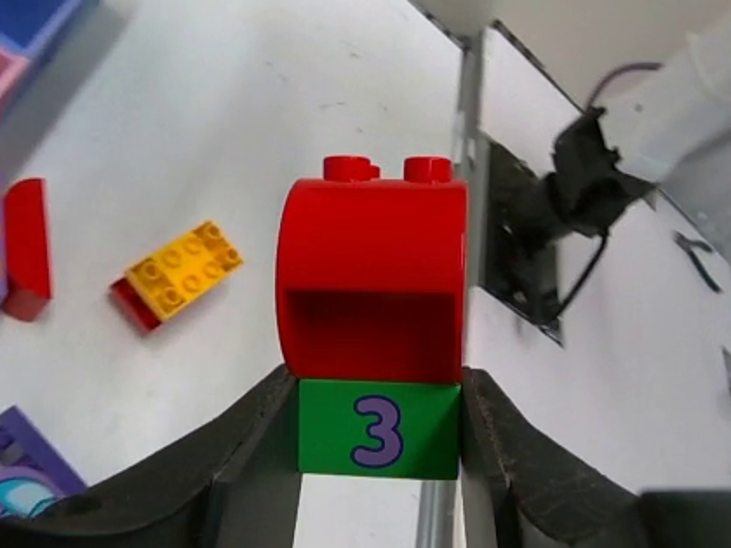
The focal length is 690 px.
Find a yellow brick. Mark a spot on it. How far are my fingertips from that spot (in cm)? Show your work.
Where the fingertips would meet: at (381, 382), depth ≈ 14.9 cm
Yellow brick: at (188, 265), depth ≈ 36.4 cm
Forward = object depth - fingertip depth = 36.4 - 14.9 = 21.5 cm
Right of the fingertips ≈ -11.1 cm
Down from the fingertips ≈ -3.8 cm
Distance = √(forward² + right² + down²) = √(21.5² + (-11.1)² + (-3.8)²) = 24.5 cm
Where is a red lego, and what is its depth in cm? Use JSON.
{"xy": [371, 251], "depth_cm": 11.5}
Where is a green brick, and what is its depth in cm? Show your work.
Position in the image: (343, 413)
Edge pixels: (377, 475), (380, 383)
Span in pixels = √((380 - 377)² + (475 - 383)²) = 92 px
Physical span ≈ 1.9 cm
Distance from the camera = focal length × physical span / span in pixels = 690 × 1.9 / 92 = 14.2 cm
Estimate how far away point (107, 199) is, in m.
0.387
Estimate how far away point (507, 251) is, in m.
0.643
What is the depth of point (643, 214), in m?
0.953
